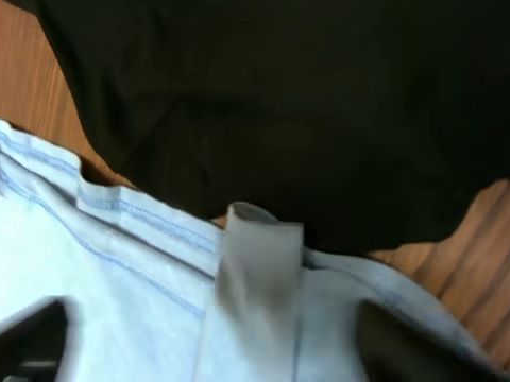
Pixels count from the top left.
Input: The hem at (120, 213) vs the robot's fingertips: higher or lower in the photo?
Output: higher
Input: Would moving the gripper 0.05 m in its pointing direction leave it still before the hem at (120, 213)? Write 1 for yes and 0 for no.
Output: 1
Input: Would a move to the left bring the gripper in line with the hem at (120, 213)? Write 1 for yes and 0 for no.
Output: 1
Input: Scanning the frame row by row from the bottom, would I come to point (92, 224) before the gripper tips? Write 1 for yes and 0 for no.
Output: 0
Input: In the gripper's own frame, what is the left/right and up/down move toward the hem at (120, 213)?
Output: left by 0.052 m / down by 0.022 m
